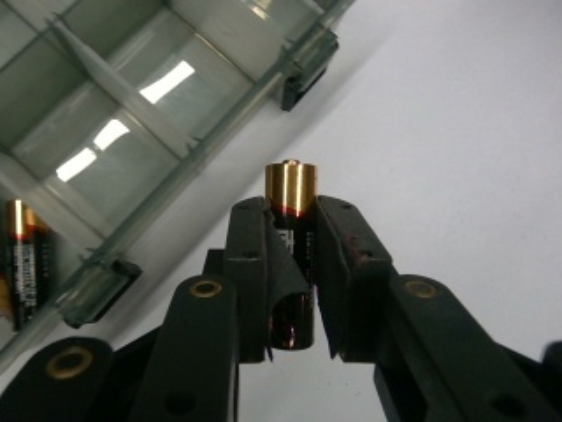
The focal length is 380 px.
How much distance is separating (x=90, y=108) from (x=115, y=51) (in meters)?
0.027

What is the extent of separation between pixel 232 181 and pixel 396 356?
0.112 metres

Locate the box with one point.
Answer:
(99,115)

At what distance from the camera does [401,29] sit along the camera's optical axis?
0.617 ft

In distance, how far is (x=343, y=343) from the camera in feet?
0.235

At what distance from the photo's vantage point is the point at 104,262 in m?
0.118

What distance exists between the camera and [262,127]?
0.169 meters

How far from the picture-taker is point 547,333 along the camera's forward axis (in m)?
0.181

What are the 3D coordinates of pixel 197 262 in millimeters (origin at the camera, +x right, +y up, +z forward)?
(-35, -22, 156)

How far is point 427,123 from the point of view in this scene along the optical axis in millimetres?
184

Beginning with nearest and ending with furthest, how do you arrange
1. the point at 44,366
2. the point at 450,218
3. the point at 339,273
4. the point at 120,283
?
the point at 44,366
the point at 339,273
the point at 120,283
the point at 450,218

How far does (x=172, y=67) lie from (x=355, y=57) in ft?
0.278

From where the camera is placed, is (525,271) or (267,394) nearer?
(267,394)

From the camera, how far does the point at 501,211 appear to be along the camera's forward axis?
0.185 m

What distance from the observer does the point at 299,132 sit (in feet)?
0.562

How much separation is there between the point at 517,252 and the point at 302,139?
4.41 inches

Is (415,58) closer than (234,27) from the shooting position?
No

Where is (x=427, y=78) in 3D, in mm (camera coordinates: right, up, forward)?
(70, 64, 187)
